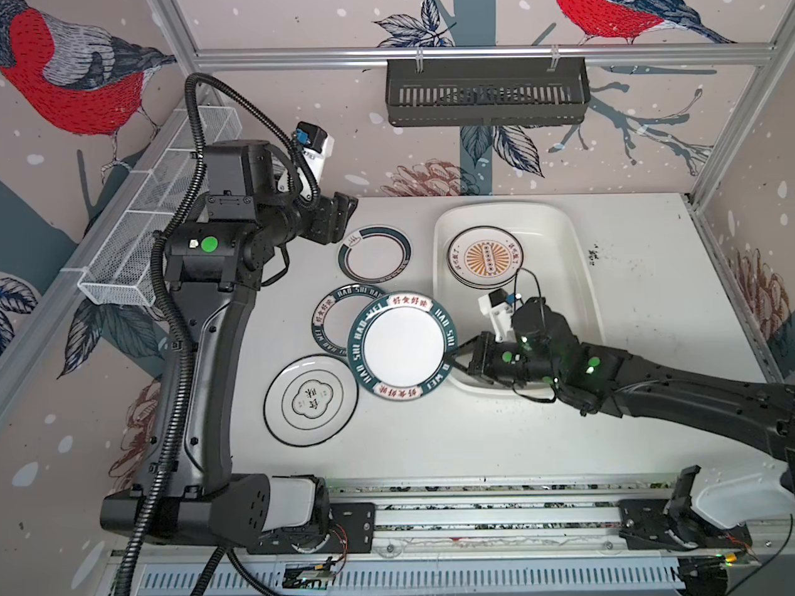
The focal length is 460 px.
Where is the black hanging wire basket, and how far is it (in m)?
(422, 92), 0.958 m
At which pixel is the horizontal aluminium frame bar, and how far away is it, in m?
(286, 59), 0.901 m
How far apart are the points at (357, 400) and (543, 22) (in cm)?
83.9
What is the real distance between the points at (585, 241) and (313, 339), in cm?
68.1
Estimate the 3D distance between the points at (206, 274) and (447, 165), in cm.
84.2
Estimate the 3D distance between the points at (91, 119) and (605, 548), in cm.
106.6
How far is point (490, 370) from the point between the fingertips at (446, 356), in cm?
10.5
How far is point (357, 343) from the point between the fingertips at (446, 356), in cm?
14.8
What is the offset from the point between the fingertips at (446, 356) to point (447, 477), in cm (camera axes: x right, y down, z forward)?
0.2, 23.0, 6.0
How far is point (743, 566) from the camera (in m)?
0.698
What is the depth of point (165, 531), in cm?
41.8
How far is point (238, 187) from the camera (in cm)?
46.8
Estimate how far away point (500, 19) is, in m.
0.929
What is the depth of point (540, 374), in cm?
64.0
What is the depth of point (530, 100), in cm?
107.2
